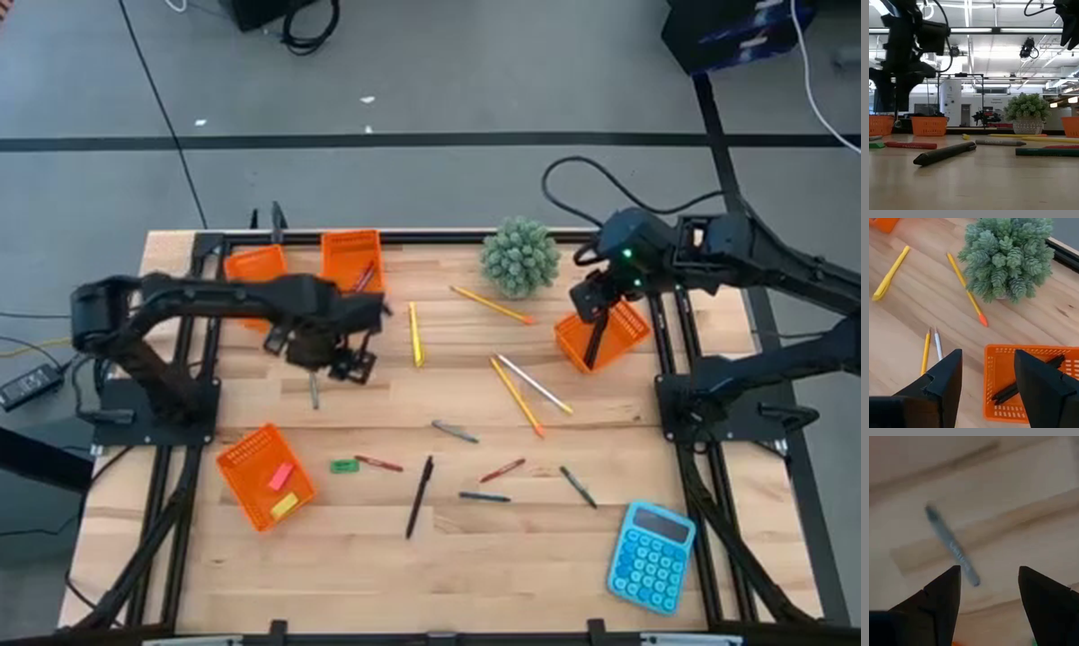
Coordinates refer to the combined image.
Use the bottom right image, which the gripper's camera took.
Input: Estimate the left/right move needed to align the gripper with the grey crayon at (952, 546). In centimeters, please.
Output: Left: 3.1 cm
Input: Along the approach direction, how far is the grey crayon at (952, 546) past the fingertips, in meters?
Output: ~0.064 m
